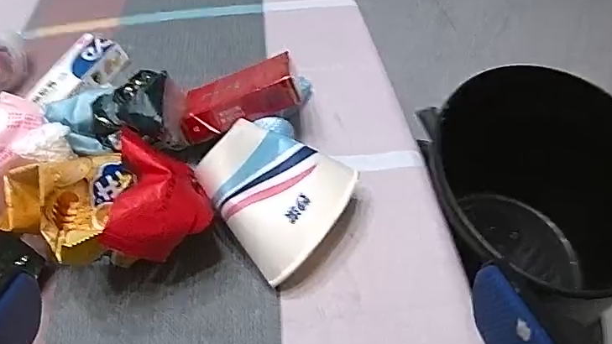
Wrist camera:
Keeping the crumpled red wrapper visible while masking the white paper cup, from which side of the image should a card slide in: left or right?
Right
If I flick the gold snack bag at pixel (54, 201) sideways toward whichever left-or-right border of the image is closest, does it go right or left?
Left
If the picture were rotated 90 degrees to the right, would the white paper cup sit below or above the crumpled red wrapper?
Below
